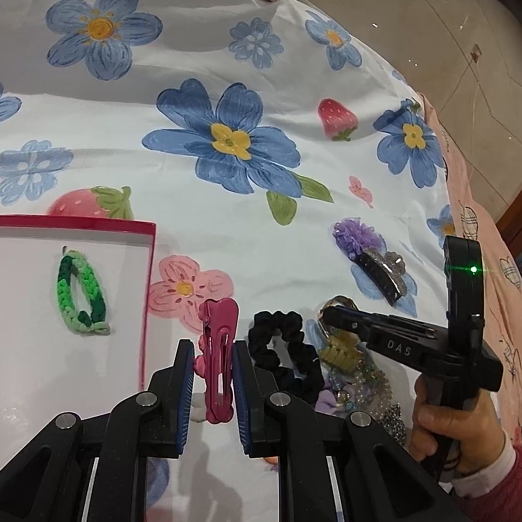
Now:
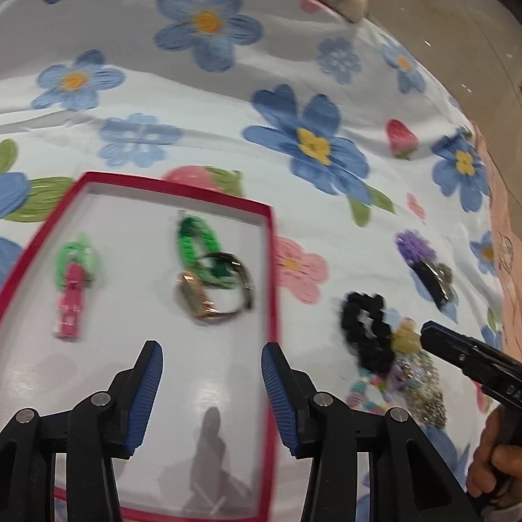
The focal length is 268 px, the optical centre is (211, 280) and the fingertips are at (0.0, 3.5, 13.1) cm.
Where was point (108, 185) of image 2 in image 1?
out of view
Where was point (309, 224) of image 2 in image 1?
[209, 234]
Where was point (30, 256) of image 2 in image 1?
out of view
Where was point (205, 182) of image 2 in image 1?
[89, 206]
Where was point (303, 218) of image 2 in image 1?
[201, 229]
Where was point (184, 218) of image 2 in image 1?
[63, 255]
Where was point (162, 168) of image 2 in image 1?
[51, 197]
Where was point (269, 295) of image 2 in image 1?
[143, 332]
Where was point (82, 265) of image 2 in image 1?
out of view
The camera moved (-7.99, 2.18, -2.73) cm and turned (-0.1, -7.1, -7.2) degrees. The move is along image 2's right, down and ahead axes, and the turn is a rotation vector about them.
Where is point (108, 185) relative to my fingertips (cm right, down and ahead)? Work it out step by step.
Match in image 1: out of view, so can't triangulate
Depth by eye: about 27.1 cm
Right of the camera: about -11.6 cm
Down from the camera: about -10.7 cm
Offset = (right, down, depth) - fingertips = (-11.6, -10.7, 27.1) - (0.0, 3.5, 13.1) = (-11.6, -14.2, 14.0) cm
Between the fingers? no
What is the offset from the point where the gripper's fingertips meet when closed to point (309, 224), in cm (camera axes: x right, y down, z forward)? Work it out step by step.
Match in image 1: (209, 234)
Lens distortion: too large to triangulate
Depth by eye: about 31.2 cm
Right of the camera: about 12.1 cm
Down from the camera: about -7.0 cm
Offset = (right, down, depth) - fingertips = (12.1, -7.0, 31.2) - (0.0, 3.5, 13.1) = (12.1, -10.5, 18.1) cm
Between the fingers? no
